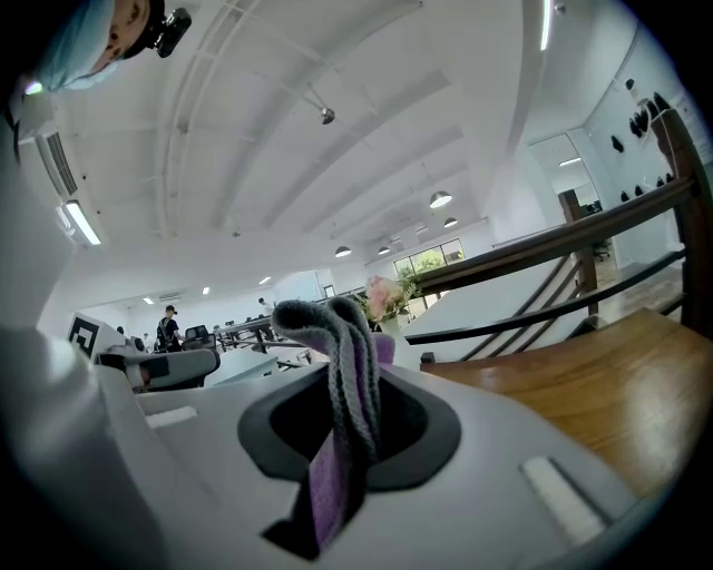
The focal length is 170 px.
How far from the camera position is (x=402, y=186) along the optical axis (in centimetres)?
469.5

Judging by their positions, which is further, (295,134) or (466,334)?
(295,134)

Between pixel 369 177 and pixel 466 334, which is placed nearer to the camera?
pixel 466 334

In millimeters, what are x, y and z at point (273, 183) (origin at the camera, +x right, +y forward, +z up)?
(-1954, 3653, 2440)

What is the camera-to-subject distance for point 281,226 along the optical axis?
18.043 feet

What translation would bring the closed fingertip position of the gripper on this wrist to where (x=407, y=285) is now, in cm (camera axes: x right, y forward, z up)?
(14.1, 29.7, 4.2)

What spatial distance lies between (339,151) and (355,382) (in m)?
4.519

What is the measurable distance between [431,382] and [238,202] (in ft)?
17.030

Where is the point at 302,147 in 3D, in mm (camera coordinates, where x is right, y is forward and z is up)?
(-1048, 2957, 2823)

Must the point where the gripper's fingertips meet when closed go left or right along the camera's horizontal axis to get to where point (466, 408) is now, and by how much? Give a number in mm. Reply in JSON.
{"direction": "right", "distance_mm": 52}

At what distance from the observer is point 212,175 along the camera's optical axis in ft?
8.508

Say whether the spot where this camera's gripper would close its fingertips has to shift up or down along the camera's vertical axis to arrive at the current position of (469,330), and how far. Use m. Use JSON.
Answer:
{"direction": "down", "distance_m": 0.125}

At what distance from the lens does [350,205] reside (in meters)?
5.265

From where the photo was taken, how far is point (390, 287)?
15.99 inches

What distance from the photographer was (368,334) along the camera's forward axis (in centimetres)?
9.1

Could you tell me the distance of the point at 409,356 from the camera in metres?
0.458

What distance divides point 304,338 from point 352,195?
554.8 cm

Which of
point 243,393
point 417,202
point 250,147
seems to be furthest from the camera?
point 417,202

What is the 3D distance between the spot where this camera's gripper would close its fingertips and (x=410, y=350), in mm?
430

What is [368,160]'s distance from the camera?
3780 millimetres

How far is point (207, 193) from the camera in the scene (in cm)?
294.8

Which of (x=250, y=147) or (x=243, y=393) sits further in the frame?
(x=250, y=147)

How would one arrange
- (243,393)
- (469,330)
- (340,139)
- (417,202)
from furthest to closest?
(417,202) → (340,139) → (469,330) → (243,393)

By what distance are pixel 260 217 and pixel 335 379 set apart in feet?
18.996

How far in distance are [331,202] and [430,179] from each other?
3.171 m

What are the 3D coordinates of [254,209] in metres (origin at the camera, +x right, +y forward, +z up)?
(-2.804, 4.276, 2.053)

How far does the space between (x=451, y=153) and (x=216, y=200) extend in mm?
6163
